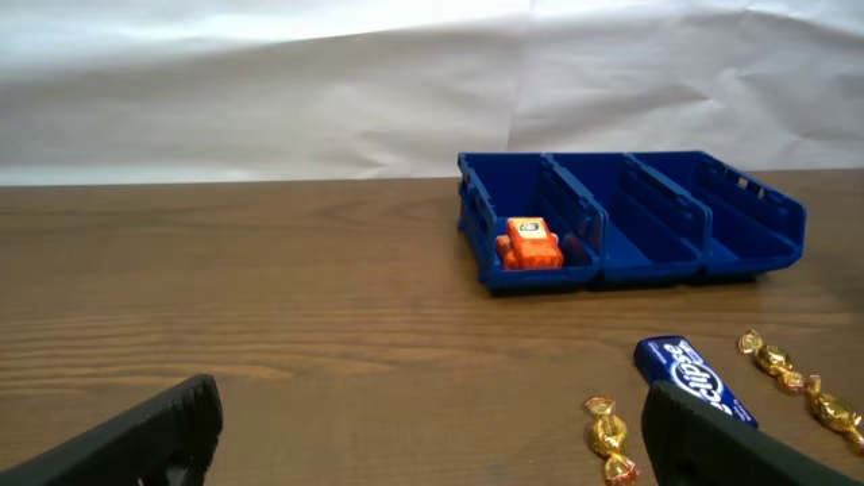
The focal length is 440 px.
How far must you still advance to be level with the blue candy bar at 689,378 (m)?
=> 0.161
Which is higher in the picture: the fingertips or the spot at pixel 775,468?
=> the fingertips
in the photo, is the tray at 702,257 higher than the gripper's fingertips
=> yes
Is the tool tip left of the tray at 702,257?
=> yes
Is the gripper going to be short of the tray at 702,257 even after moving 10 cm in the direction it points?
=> yes
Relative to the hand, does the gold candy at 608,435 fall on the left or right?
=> right
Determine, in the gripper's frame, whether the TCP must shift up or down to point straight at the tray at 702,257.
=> down
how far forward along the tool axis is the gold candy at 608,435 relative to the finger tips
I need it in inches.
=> 4.9
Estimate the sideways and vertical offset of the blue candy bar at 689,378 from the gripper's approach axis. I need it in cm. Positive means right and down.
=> (16.9, 13.6)
